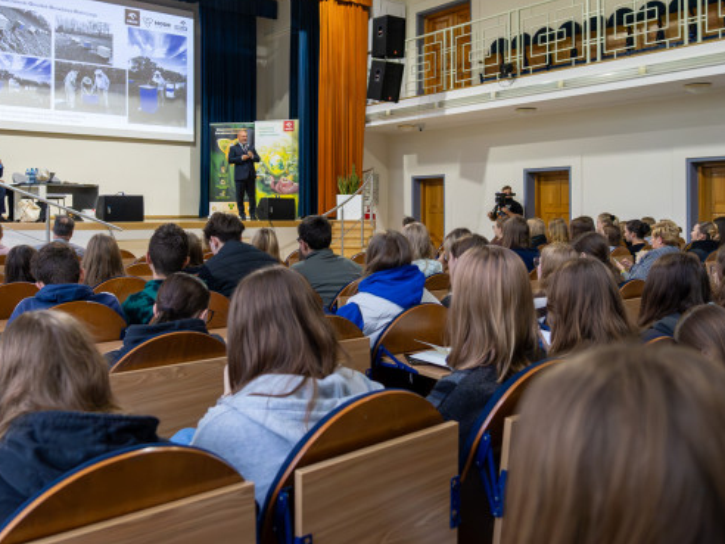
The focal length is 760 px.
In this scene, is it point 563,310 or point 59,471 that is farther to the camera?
point 563,310

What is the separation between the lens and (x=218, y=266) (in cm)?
381

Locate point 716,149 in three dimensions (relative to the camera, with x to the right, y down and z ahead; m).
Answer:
(4.29, -1.51, 9.26)

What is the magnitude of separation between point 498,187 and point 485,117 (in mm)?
1148

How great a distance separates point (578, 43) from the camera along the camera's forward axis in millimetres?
10121

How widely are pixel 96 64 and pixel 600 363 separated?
38.0ft

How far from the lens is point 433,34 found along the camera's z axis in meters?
12.2

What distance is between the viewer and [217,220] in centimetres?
436

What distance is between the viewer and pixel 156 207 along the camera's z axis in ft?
39.5

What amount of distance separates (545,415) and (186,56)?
12367mm

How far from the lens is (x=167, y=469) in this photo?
1258 millimetres

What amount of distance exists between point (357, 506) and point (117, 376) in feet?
3.28

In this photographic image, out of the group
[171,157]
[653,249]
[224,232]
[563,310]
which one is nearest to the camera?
[563,310]

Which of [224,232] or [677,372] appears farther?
[224,232]

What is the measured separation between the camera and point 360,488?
5.02ft

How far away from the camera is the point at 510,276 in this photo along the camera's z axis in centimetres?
212

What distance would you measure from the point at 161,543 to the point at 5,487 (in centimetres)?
26

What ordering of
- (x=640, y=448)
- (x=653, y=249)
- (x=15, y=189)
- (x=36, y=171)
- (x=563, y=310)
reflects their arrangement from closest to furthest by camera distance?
(x=640, y=448), (x=563, y=310), (x=653, y=249), (x=15, y=189), (x=36, y=171)

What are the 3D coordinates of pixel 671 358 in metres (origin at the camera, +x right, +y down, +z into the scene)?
(0.25, 0.07, 0.64)

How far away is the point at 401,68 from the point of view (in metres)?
11.8

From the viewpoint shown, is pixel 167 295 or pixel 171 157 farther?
pixel 171 157

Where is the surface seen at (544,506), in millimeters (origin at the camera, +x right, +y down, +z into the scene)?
(144, 185, 634)

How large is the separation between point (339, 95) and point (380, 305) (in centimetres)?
957
